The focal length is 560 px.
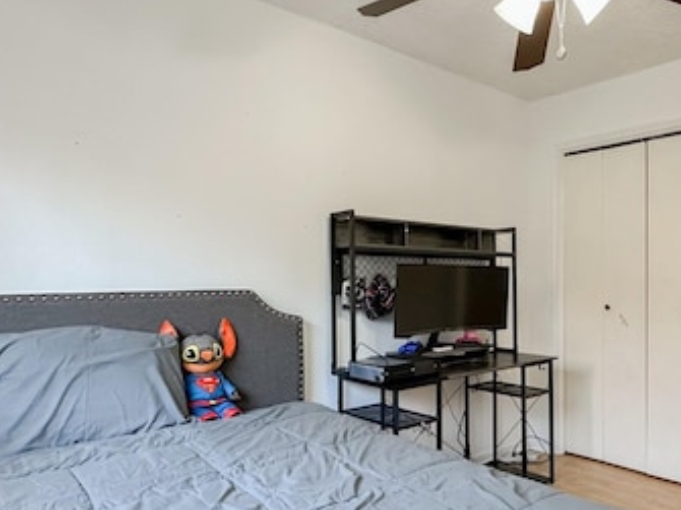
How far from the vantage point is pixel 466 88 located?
3.61 meters

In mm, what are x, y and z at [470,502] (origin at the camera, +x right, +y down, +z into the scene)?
(307, 586, 1255)

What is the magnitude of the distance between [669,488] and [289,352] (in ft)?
7.68

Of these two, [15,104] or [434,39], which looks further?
[434,39]

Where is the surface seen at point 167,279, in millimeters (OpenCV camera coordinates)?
(-679, 113, 2544)

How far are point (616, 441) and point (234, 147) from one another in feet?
9.46

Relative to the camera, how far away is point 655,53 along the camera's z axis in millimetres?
2962

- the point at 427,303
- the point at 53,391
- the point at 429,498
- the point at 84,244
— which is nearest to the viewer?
the point at 429,498

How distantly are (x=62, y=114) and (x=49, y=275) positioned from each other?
59 centimetres

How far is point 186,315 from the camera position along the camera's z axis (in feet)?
8.21

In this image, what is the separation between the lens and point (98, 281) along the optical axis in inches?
94.7

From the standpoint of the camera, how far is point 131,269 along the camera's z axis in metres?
2.47

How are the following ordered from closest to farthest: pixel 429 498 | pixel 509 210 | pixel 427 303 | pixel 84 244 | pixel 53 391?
pixel 429 498 → pixel 53 391 → pixel 84 244 → pixel 427 303 → pixel 509 210

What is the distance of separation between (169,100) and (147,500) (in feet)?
5.60

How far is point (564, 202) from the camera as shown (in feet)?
12.2

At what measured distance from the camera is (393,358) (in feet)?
9.29

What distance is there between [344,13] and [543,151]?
1.75m

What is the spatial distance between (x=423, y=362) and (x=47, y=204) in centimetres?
168

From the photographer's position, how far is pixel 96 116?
8.04 ft

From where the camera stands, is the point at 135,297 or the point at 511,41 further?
the point at 511,41

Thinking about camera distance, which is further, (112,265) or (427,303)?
(427,303)

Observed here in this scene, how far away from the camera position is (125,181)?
249 centimetres

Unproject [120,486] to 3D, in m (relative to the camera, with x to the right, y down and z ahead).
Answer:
(-0.53, 0.59, 1.54)
